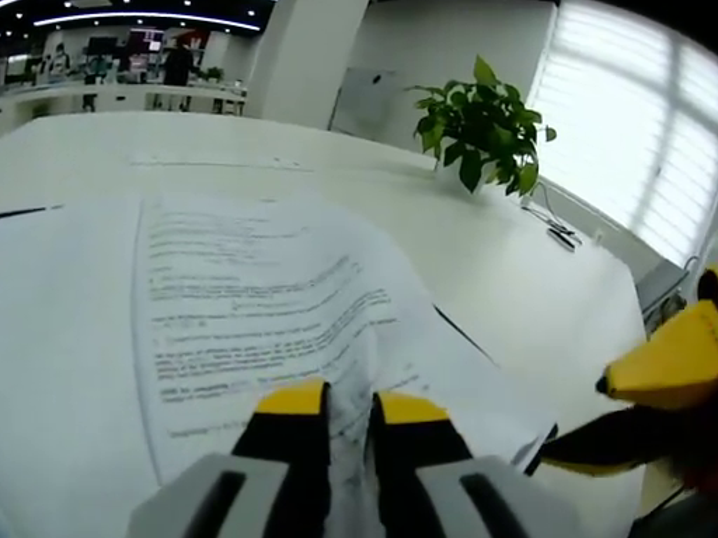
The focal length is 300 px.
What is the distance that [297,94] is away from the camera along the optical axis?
2.383 metres

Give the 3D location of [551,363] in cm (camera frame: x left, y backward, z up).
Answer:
(-16.2, -20.1, -8.1)

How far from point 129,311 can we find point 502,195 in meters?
1.261

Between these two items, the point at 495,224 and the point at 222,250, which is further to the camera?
the point at 495,224

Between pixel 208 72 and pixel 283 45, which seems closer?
pixel 283 45

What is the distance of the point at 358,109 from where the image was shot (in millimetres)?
3104

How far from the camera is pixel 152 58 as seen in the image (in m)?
2.867

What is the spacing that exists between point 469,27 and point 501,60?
60.0cm

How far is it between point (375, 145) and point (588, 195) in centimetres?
172.9

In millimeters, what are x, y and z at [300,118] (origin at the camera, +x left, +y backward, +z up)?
(563, -2569, 1463)

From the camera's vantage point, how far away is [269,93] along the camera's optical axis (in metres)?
2.211

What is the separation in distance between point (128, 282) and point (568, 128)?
256.0cm

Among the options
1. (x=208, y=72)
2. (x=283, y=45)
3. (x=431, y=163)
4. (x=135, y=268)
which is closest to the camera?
(x=135, y=268)

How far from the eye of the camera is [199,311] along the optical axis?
13.4cm

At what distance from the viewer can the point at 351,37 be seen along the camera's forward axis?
2.249 metres

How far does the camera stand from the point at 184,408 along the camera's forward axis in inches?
3.53

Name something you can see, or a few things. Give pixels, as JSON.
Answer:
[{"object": "potted plant", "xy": [481, 128]}]

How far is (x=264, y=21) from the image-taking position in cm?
464.2
